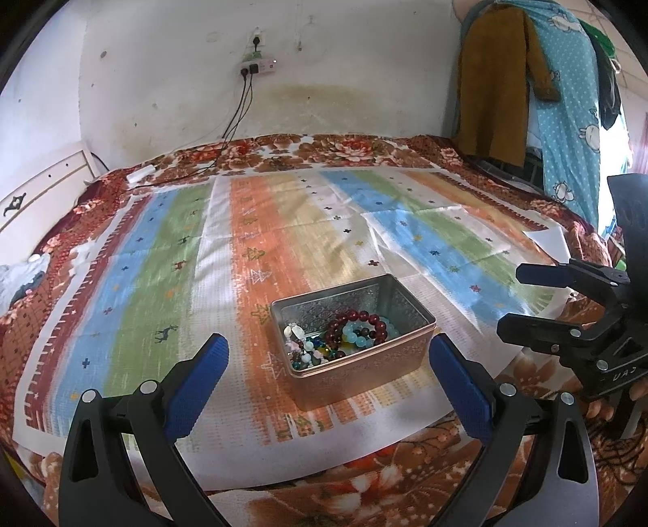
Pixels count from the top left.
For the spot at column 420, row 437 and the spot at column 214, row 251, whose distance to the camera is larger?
the spot at column 214, row 251

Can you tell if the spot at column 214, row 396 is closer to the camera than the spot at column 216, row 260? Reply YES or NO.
YES

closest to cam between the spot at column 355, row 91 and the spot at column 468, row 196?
the spot at column 468, row 196

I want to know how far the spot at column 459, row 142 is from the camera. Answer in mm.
~1077 mm

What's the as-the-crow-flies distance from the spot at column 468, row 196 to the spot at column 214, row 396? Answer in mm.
~957 mm

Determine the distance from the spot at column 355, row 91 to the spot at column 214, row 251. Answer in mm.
~1117 mm

